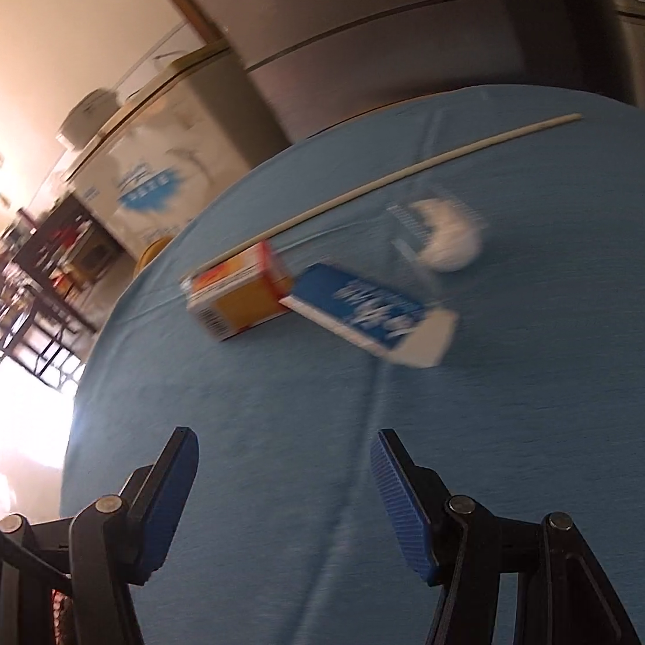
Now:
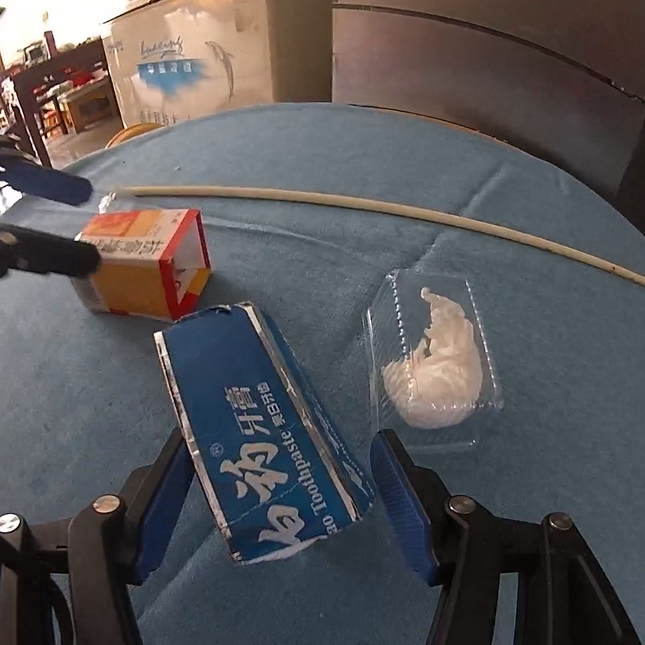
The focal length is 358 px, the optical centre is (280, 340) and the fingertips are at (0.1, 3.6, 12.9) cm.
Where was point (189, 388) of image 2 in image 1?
[322, 304]
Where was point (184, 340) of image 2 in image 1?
[305, 288]
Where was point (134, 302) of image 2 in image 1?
[253, 312]
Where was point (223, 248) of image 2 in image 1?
[289, 262]
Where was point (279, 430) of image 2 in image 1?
[373, 291]
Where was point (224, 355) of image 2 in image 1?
[330, 283]
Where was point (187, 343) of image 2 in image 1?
[308, 288]
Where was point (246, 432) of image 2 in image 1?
[356, 303]
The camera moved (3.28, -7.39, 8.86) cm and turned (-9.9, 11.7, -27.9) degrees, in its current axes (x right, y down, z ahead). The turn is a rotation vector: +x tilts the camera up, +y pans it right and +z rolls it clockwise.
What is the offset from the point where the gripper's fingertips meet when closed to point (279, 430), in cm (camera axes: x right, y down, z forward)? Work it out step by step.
Match in image 1: (373, 291)
Lens distortion: small
With the camera's turn undone = (373, 291) rotated by (9.9, -11.7, 27.9) degrees = (329, 263)
Parallax in y = 263 - 430 = -167 px
Pixels from centre = 263 - 340 = -77 px
Depth = (focal length · move down - pixels from centre · move ahead) / parallax = (358 · (-7.39) - (-77) · 8.86) / (-167) = (-2645.62 - (-682.22)) / (-167) = -1963.4 / (-167) = 11.8 cm
Right of the camera = (x - centre x) · depth / focal length = (279 - 280) · 11.8 / 358 = 0.0 cm
Down from the camera = (y - centre y) · depth / focal length = (430 - 340) · 11.8 / 358 = 3.0 cm
Offset = (right, down, depth) - fingertips = (0.0, 3.0, 11.8) - (0.1, 3.6, 12.9) = (-0.1, -0.6, -1.1) cm
Between the fingers? yes
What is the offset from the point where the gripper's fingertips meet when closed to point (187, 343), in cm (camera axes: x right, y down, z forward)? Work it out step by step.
Match in image 1: (308, 288)
Lens distortion: small
With the camera's turn undone = (308, 288) rotated by (9.9, -11.7, 27.9) degrees = (274, 227)
Parallax in y = 227 - 343 = -116 px
Pixels from centre = 227 - 340 = -113 px
Depth = (focal length · move down - pixels from centre · move ahead) / parallax = (358 · (-7.39) - (-113) · 8.86) / (-116) = (-2645.62 - (-1001.18)) / (-116) = -1644.44 / (-116) = 14.2 cm
Right of the camera = (x - centre x) · depth / focal length = (187 - 280) · 14.2 / 358 = -3.7 cm
Down from the camera = (y - centre y) · depth / focal length = (343 - 340) · 14.2 / 358 = 0.1 cm
Offset = (right, down, depth) - fingertips = (-3.7, 0.1, 14.2) - (0.1, 3.6, 12.9) = (-3.8, -3.5, 1.3) cm
Between the fingers? no
